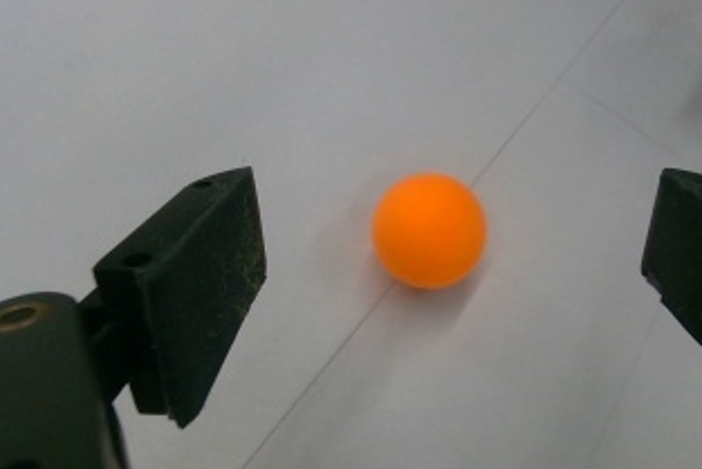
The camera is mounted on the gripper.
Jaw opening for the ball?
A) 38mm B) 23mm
A)

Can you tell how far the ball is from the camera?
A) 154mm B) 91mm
A)

